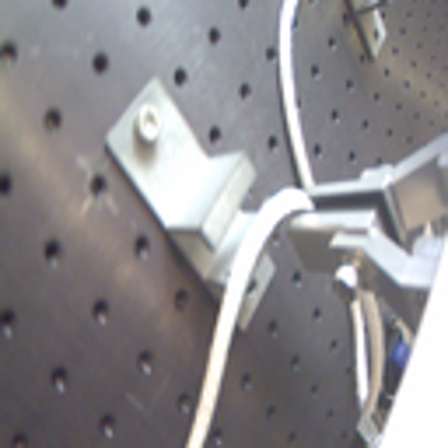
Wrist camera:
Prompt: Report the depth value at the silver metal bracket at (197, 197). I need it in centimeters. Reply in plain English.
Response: Approximately 13.6 cm.

